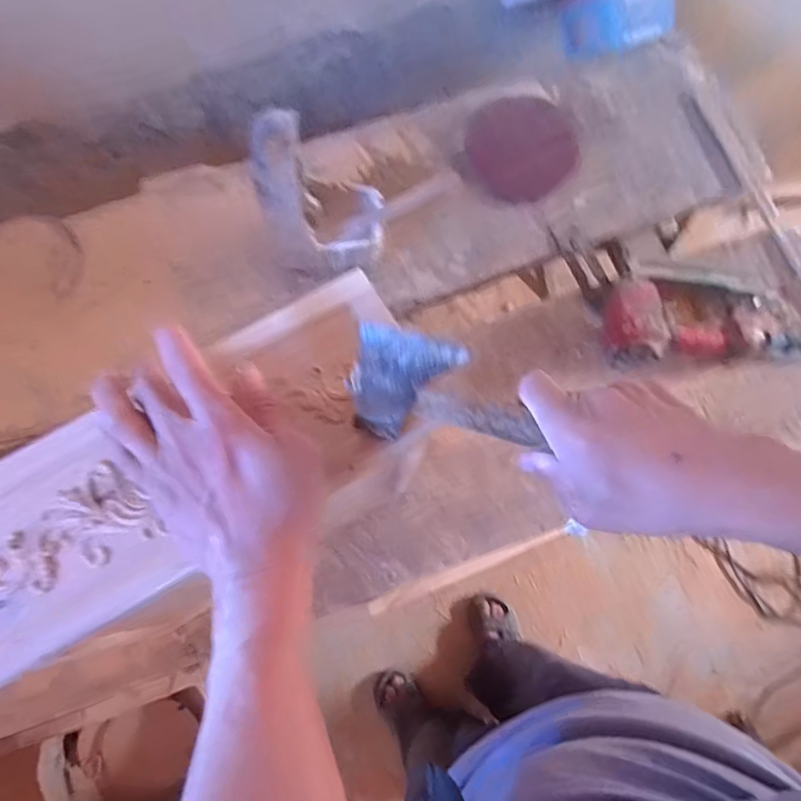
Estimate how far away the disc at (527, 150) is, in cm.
80.6
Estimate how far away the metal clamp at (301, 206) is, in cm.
67.2
